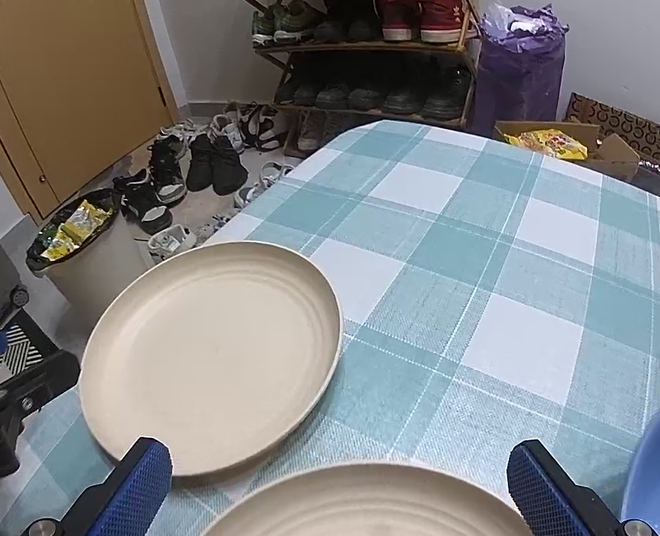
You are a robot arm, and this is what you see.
For this image, determine the depth of the point at 104,86.
Answer:
Approx. 1587 millimeters.
What is the distance between the camera and the checked tablecloth at 495,268?
Answer:
Approx. 319 millimeters.
Find the depth of the point at 224,25.
Answer:
Approx. 1546 millimeters.
Along the viewing direction, how far away is the point at 106,86?
Answer:
Approx. 1598 millimeters.
What's the range from the camera to the point at 476,417?
Answer:
Approx. 228 millimeters.
Which one is closer up, the point at 175,26 or the point at 72,241?
Answer:
The point at 72,241.
Please report the distance between the lens and the point at 471,382.
Answer:
Approx. 246 millimeters.
Roughly how far is the point at 104,86 from the checked tablecloth at 495,268 in the actual scene?
Answer:
Approx. 1944 millimeters.
